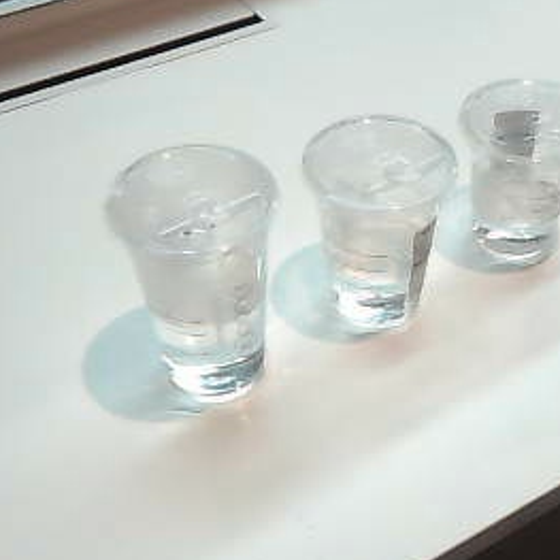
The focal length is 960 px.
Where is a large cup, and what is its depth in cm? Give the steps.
Pixel: (188, 209)
Edges: (134, 267), (266, 278)
Size in the image = sqrt((266 - 134)^2 + (278 - 267)^2) = 132 px
True size ≈ 7.6 cm
Distance = focal length * true size / size in the image = 960 * 7.6 / 132 = 55.3 cm
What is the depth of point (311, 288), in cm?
69.7
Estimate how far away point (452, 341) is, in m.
0.663
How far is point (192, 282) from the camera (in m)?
0.534
